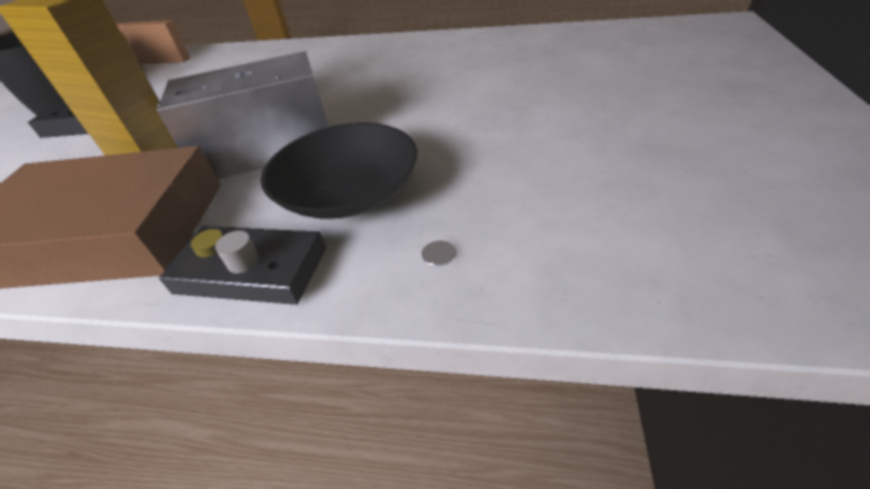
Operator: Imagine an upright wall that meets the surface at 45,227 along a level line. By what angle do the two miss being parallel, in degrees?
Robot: 90°
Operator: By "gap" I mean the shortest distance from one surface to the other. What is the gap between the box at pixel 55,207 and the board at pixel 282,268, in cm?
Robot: 1.3 centimeters
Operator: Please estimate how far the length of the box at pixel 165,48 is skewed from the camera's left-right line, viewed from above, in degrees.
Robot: 11°
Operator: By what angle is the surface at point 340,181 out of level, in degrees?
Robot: 0°
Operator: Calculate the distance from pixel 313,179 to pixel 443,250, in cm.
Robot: 13.9 centimeters
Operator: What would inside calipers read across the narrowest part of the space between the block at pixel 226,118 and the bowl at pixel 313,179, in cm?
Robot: 1.3 centimeters
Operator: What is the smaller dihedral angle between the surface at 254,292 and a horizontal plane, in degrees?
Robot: 89°
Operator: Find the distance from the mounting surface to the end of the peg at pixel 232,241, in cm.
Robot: 1.7 centimeters
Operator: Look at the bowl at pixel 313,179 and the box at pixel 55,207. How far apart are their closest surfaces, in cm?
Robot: 5.6 centimeters
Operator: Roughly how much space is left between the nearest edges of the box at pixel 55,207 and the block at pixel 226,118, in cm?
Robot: 0.6 centimeters
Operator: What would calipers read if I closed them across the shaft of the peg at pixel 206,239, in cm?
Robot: 2.0 centimeters
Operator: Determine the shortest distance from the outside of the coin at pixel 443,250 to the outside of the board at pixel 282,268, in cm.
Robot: 6.8 centimeters
